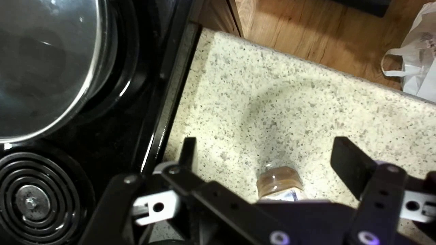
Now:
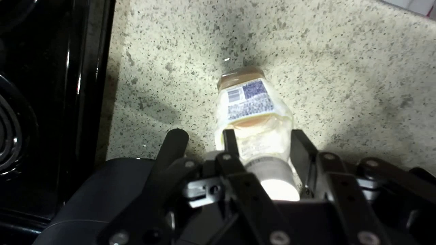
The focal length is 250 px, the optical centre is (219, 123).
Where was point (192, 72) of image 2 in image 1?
[245, 162]
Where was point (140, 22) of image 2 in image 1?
[202, 115]
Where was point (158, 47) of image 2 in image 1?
[216, 137]
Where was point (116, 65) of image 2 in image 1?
[173, 150]
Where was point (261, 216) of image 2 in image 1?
on the gripper
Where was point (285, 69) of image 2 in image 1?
hidden
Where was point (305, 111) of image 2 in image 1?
hidden
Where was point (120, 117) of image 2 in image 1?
hidden
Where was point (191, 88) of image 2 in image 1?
[243, 177]
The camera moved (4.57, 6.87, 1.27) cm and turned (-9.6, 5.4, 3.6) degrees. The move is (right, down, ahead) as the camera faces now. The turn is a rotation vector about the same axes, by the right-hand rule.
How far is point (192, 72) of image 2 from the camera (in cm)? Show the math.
In image 1: (245, 162)
Lens distortion: small
Without the rotation = (245, 162) rotated by (9.6, -5.4, -3.6) degrees = (222, 119)
Parallax in y = 119 - 72 = 47 px
Pixels from centre = 119 - 123 = -4 px
Depth = (focal length * move down - pixels from centre * move ahead) / parallax = (250 * 6.87 - (-4) * 1.27) / 47 = (1717.5 - (-5.08)) / 47 = 1722.58 / 47 = 36.7 cm
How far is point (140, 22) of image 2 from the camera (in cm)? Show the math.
In image 1: (202, 115)
Lens distortion: small
Without the rotation = (202, 115) rotated by (9.6, -5.4, -3.6) degrees = (176, 74)
Parallax in y = 74 - 22 = 52 px
Pixels from centre = 74 - 123 = -49 px
Depth = (focal length * move down - pixels from centre * move ahead) / parallax = (250 * 6.87 - (-49) * 1.27) / 52 = (1717.5 - (-62.23)) / 52 = 1779.73 / 52 = 34.2 cm
